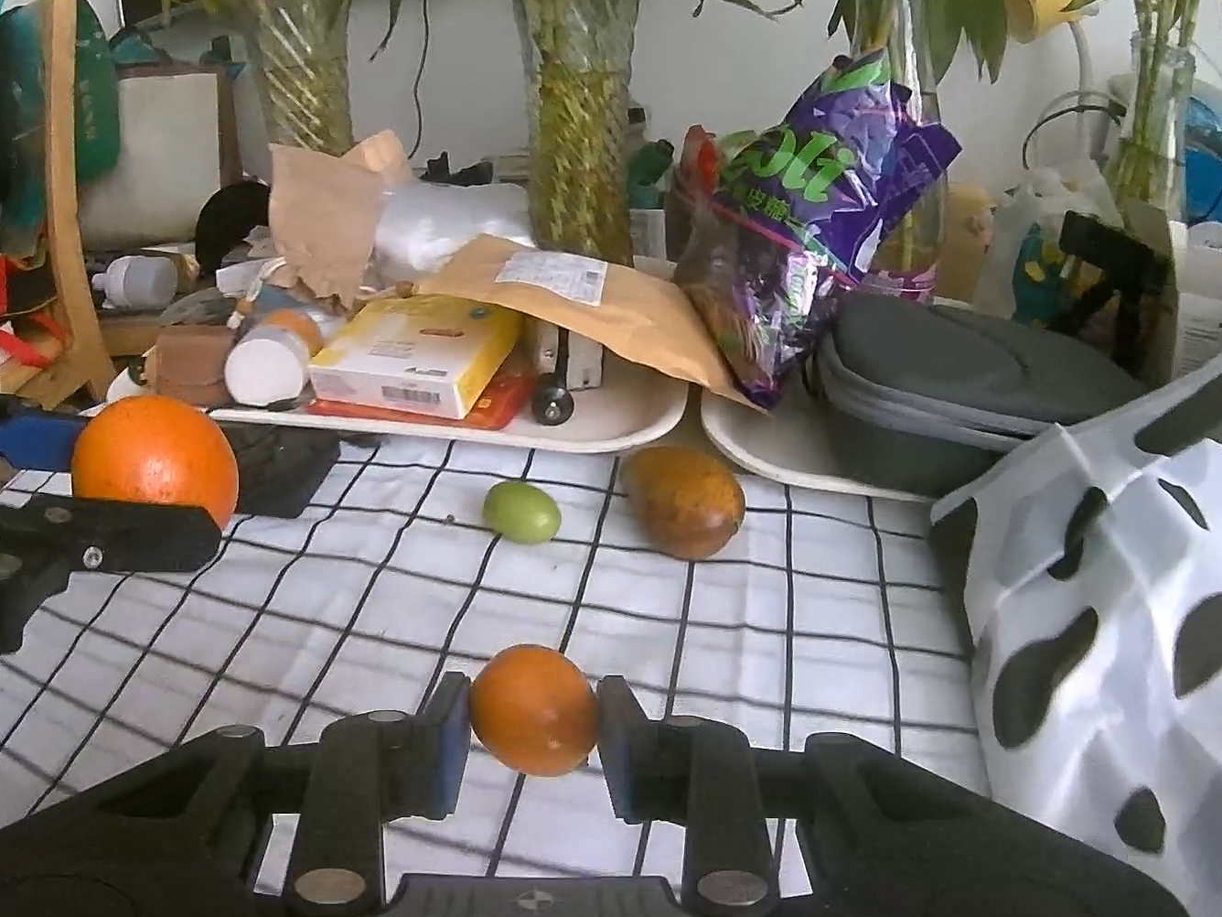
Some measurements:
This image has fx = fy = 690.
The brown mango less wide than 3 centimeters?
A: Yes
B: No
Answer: B
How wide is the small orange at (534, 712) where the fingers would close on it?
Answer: 2.8 centimeters.
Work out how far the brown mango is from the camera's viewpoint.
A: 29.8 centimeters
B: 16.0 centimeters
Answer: A
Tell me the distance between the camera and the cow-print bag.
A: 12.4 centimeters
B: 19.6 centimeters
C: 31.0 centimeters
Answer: B
